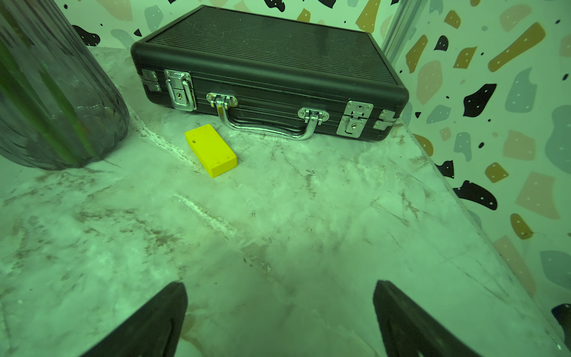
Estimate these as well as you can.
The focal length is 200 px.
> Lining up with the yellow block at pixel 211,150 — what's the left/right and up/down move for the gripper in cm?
Aiming the tool tip at the yellow block at pixel 211,150 without moving forward requires 7.3 cm left and 2.0 cm up.
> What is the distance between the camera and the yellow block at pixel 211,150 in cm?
The yellow block at pixel 211,150 has a depth from the camera of 20.4 cm.
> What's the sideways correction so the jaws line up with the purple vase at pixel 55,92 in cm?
The lateral move that lines the hand up with the purple vase at pixel 55,92 is 16.6 cm left.
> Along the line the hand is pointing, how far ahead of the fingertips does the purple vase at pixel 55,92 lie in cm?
The fingertips would draw even with the purple vase at pixel 55,92 after a forward move of 9.1 cm.
